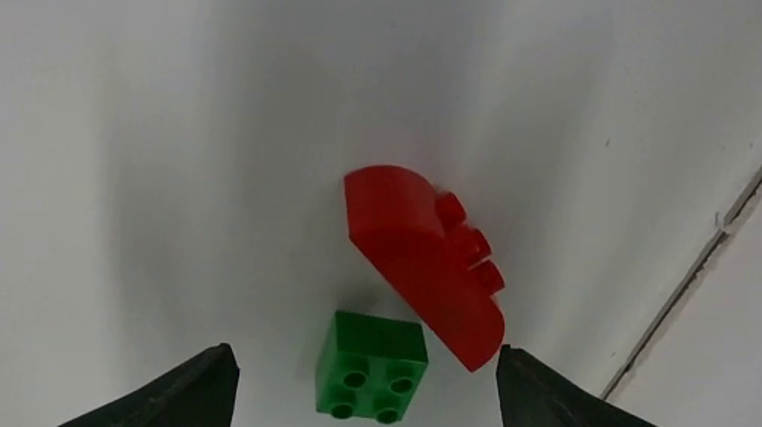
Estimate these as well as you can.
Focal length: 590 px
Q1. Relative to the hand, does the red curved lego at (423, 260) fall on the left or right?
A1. right

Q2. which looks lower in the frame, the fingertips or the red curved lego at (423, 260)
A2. the fingertips

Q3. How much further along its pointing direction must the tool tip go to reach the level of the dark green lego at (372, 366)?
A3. 2.1 centimeters

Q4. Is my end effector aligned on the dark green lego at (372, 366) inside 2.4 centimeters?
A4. nope

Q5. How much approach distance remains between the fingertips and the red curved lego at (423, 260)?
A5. 2.1 centimeters

